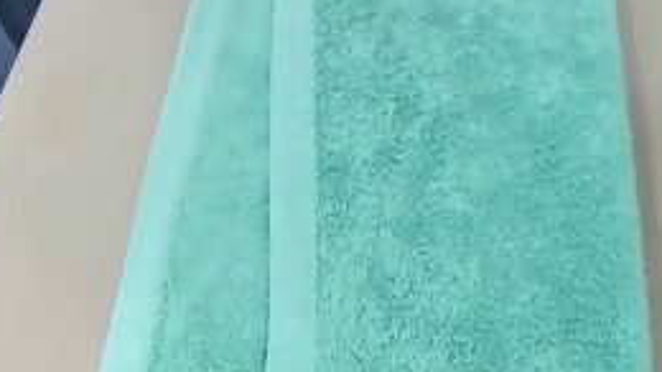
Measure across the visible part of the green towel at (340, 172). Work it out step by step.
Physical size ≈ 19.5 cm
Opposite edges: (145, 182), (631, 159)
Apparent size = √((631 - 145)² + (182 - 159)²) = 487 px
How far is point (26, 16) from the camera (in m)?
1.151
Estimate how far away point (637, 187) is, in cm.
35.2
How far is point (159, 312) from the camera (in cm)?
33.6
